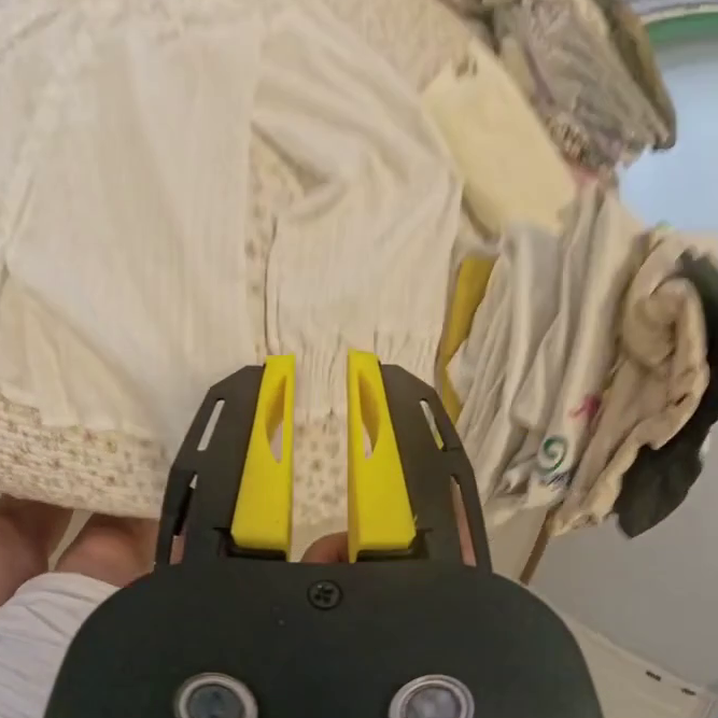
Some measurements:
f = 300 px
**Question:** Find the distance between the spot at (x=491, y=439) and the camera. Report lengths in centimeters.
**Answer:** Approximately 27.8 cm.

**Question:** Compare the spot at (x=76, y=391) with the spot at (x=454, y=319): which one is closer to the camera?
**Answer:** The spot at (x=76, y=391).

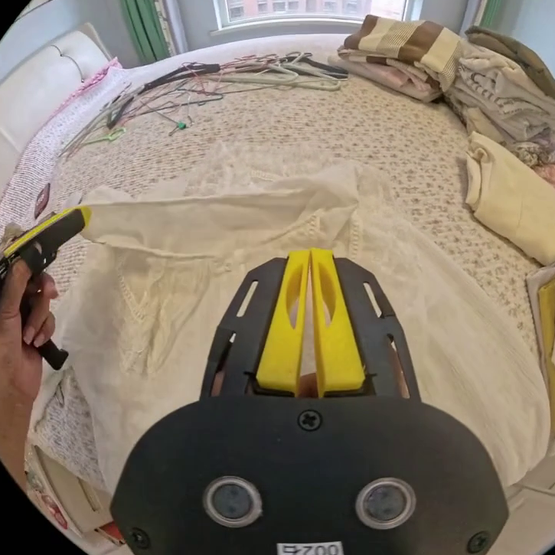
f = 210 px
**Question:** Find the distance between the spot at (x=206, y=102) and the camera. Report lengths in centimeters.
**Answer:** Approximately 50.7 cm.

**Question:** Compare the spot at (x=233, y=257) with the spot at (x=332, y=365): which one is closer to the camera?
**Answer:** The spot at (x=332, y=365).

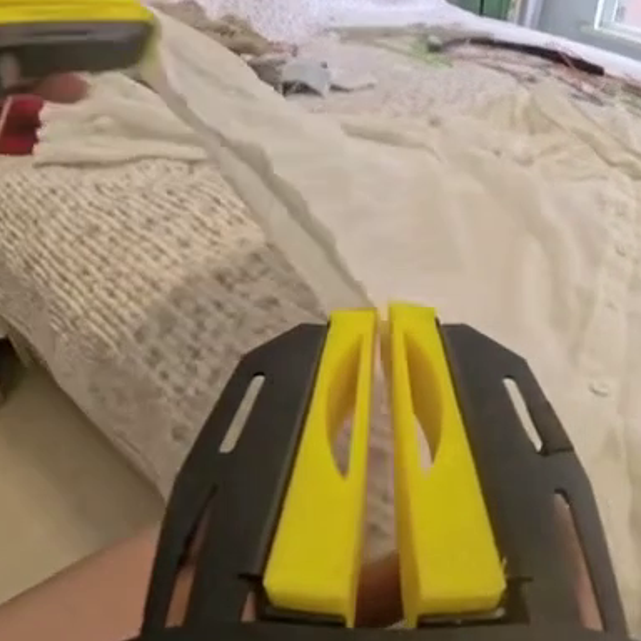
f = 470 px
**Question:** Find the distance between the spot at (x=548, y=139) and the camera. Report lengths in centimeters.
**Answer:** Approximately 57.7 cm.

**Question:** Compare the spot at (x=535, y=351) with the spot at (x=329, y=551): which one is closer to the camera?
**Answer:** The spot at (x=329, y=551).

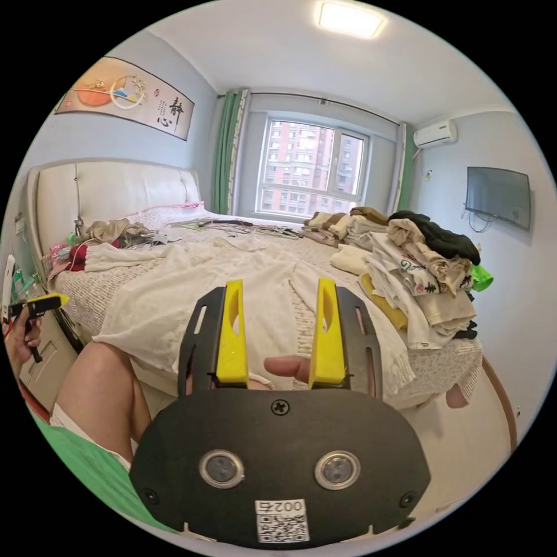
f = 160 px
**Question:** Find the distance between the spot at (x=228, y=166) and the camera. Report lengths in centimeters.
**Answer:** Approximately 212.0 cm.

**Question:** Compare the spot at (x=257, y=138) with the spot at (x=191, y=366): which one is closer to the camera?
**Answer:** The spot at (x=191, y=366).

